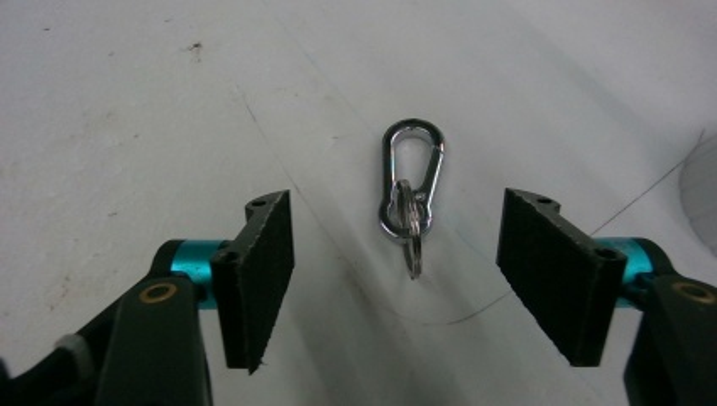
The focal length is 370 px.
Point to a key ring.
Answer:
(411, 242)

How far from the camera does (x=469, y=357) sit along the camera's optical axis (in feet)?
0.352

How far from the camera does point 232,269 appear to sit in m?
0.066

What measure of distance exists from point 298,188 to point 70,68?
139 millimetres

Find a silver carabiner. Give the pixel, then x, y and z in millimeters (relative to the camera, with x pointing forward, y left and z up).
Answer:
(413, 173), at (133, -20, 11)

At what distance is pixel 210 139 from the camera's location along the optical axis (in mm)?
150

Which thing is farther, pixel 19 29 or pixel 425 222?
pixel 19 29

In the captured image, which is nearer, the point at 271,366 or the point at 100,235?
the point at 271,366

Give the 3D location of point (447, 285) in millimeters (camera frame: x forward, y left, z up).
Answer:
(116, -29, -26)

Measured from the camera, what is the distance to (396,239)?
0.123 meters

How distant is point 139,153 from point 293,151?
0.066 metres

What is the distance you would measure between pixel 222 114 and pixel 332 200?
0.064 meters

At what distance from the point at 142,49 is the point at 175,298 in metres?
0.164

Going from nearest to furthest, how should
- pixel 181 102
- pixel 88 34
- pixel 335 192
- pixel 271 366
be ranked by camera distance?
1. pixel 271 366
2. pixel 335 192
3. pixel 181 102
4. pixel 88 34

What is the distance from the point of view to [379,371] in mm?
109

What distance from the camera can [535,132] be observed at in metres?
0.134

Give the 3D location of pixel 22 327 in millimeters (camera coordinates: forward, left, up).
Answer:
(127, 116, -43)

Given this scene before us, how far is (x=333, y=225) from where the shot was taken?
0.129 metres

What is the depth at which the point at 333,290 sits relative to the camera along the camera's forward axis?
0.120 m
